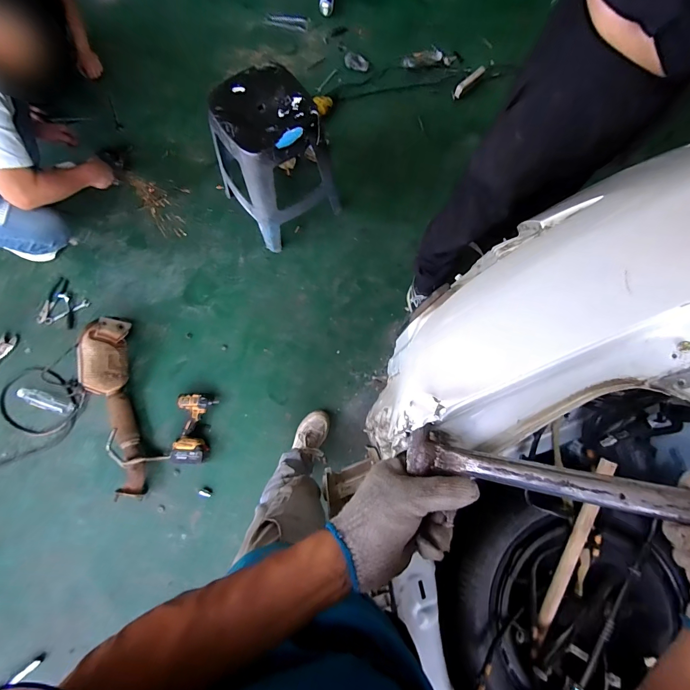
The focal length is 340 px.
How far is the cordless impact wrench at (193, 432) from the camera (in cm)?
128.5
